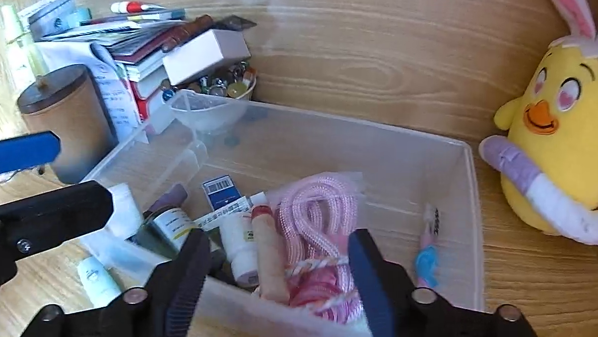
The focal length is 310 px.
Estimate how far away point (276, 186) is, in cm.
28.2
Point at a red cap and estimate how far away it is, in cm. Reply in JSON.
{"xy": [261, 211], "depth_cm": 21.2}
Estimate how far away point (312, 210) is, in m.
0.22
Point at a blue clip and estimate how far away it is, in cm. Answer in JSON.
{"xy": [427, 254], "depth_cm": 20.0}
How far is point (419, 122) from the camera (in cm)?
33.5
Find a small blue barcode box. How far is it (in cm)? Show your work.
Position in the image: (221, 192)
Edge pixels: (207, 198), (234, 184)
Span in the image = sqrt((234 - 207)^2 + (198 - 184)^2) = 30 px
Real span ≈ 2.7 cm
Distance from the camera = focal length * real span / span in the image = 310 * 2.7 / 30 = 27.9 cm
